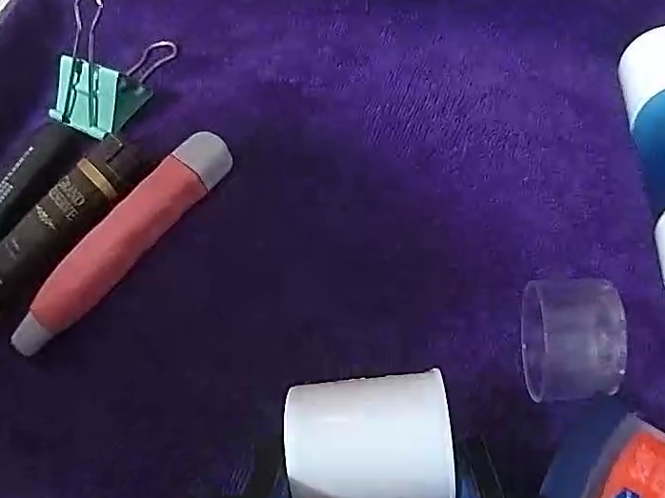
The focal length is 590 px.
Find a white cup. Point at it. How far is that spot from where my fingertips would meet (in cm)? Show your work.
Where the fingertips would meet: pixel (381, 465), depth ~ 12.9 cm
White cup: pixel (366, 446), depth ~ 10.6 cm
Forward = object depth - fingertip depth = 10.6 - 12.9 = -2.3 cm
Right of the fingertips ~ -0.3 cm
Down from the fingertips ~ -1.0 cm
Straight-line distance = sqrt(forward**2 + right**2 + down**2) = sqrt((-2.3)**2 + (-0.3)**2 + (-1.0)**2) = 2.5 cm
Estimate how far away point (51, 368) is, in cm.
15.4
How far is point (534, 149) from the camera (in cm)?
16.7
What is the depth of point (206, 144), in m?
0.169
